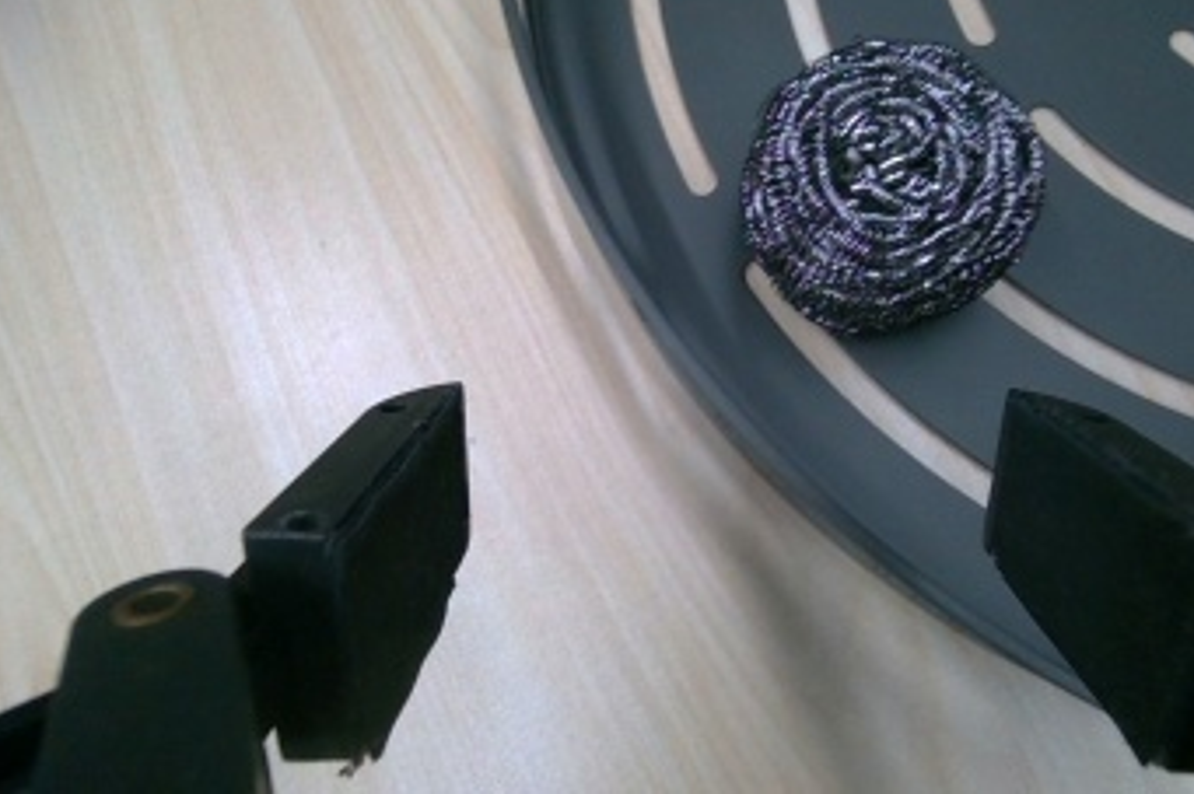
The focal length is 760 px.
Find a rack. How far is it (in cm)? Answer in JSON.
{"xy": [1178, 183], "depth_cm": 18.1}
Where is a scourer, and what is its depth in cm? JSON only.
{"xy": [894, 183], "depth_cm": 14.4}
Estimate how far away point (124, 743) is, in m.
0.049
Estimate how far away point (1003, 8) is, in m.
0.193
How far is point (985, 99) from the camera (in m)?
0.150
